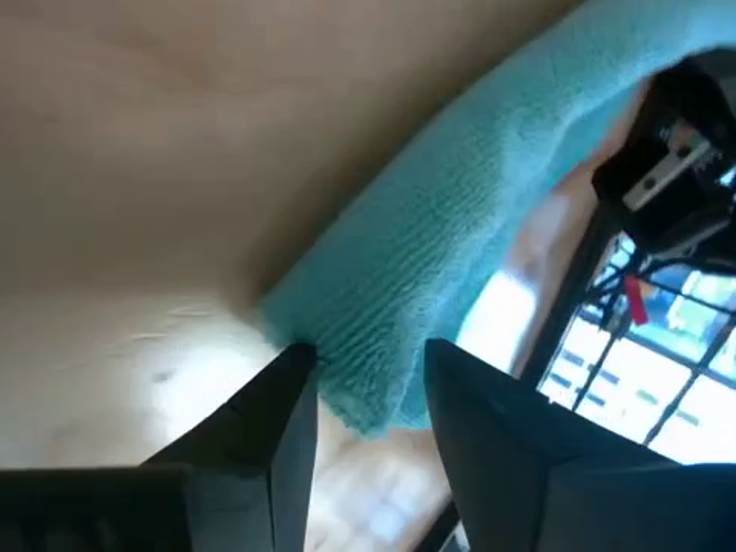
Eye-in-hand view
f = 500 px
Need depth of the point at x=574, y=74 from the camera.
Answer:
It's about 13.8 cm away.
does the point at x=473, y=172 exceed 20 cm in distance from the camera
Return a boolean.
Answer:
False
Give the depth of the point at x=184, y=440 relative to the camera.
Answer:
Estimated at 6.2 cm.
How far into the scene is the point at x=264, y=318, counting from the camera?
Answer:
Its depth is about 10.4 cm.
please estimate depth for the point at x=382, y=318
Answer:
I'd estimate 10.9 cm.
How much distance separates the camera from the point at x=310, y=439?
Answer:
Depth: 8.8 cm.
